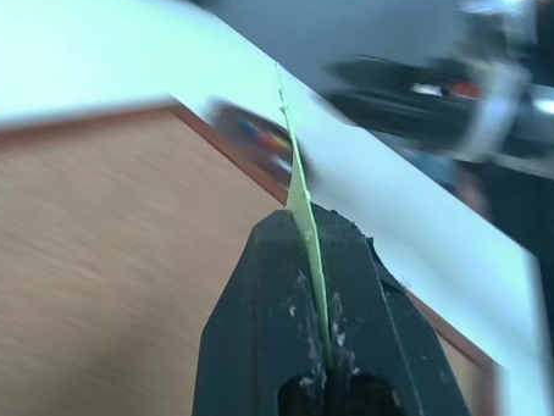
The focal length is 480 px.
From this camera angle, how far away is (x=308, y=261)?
73 millimetres

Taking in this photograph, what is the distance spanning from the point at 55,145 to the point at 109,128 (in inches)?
1.78

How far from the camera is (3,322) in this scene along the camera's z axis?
15.6 cm

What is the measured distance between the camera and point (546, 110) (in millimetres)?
313

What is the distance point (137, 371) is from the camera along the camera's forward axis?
0.561 feet

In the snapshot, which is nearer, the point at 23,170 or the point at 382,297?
the point at 382,297

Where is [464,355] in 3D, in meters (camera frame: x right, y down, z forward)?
(0.118, 0.093, 0.311)

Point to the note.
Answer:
(298, 175)

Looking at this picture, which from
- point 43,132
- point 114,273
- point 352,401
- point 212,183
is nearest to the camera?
point 352,401

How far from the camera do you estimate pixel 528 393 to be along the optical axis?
1.140ft

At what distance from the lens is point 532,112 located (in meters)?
0.312

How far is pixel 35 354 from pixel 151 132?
0.178m

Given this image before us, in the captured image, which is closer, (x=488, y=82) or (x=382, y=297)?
(x=382, y=297)

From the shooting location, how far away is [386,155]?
66.3 cm

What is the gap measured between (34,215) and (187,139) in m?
0.141

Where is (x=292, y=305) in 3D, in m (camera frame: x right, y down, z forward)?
(0.002, 0.013, 0.064)

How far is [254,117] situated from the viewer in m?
0.421

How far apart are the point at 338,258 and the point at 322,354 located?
16 millimetres
